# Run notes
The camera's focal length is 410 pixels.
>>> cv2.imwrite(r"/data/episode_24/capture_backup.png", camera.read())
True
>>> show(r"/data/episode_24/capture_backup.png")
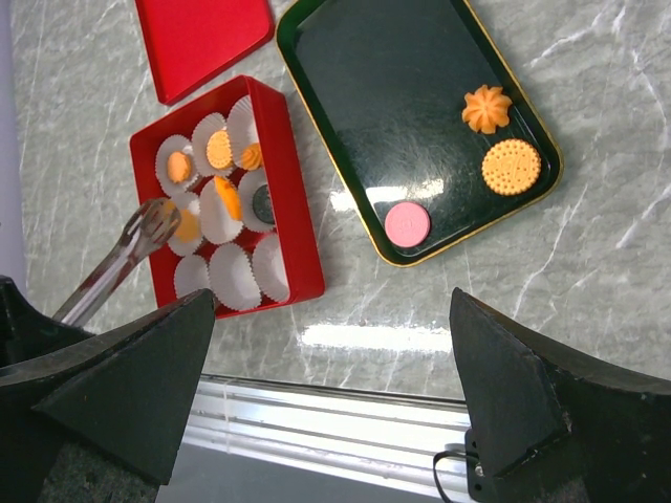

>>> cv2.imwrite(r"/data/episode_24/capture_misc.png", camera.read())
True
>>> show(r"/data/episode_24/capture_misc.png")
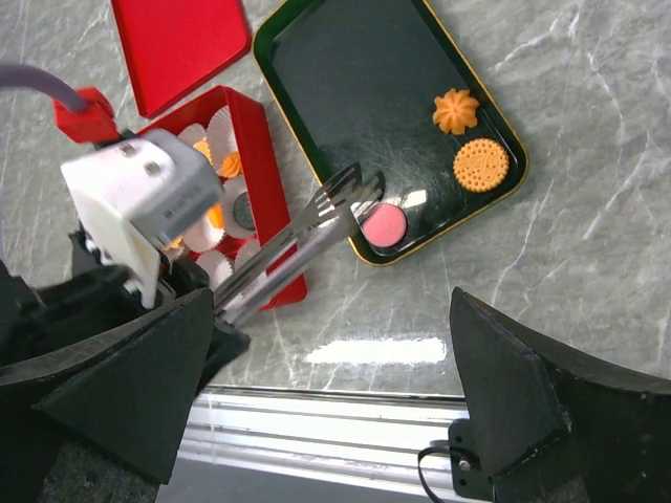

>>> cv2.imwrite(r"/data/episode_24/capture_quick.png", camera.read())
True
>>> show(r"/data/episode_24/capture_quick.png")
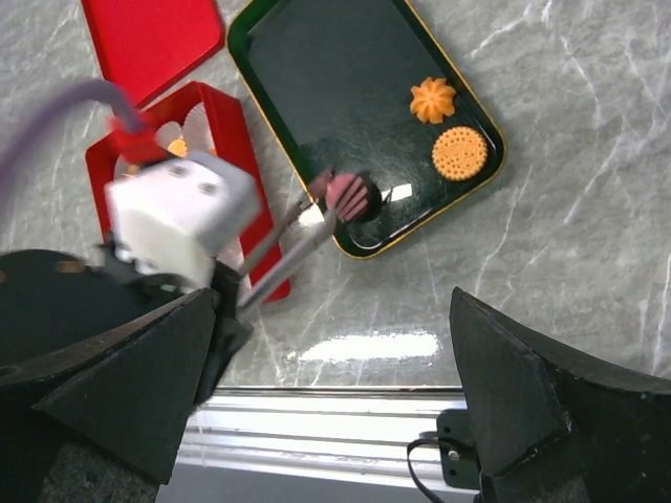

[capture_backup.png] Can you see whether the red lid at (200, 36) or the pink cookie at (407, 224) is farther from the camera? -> red lid
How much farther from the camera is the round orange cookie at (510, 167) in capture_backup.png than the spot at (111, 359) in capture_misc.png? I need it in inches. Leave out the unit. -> 10.7
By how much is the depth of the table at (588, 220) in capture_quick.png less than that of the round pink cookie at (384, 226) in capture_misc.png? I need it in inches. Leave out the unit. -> 2.9
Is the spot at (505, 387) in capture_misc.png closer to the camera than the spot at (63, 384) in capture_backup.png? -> no
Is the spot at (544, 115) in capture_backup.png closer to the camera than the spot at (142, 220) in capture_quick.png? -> no
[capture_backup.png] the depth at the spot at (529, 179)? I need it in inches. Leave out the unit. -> 13.8
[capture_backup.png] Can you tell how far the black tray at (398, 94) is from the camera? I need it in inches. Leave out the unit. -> 16.3
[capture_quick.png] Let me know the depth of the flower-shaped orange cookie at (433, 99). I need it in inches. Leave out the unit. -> 14.9
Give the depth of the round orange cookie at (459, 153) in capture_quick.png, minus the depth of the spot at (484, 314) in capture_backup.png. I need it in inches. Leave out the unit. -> 10.0
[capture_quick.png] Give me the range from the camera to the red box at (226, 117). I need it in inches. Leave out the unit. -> 17.7
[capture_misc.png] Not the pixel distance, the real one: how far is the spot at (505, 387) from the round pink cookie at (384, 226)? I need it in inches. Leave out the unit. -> 12.7
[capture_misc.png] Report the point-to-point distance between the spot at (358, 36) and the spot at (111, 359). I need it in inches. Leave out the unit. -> 17.2
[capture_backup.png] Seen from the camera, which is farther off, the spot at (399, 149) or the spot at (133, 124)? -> spot at (133, 124)
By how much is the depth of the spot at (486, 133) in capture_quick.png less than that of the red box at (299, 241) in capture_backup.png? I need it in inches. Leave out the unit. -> 2.6
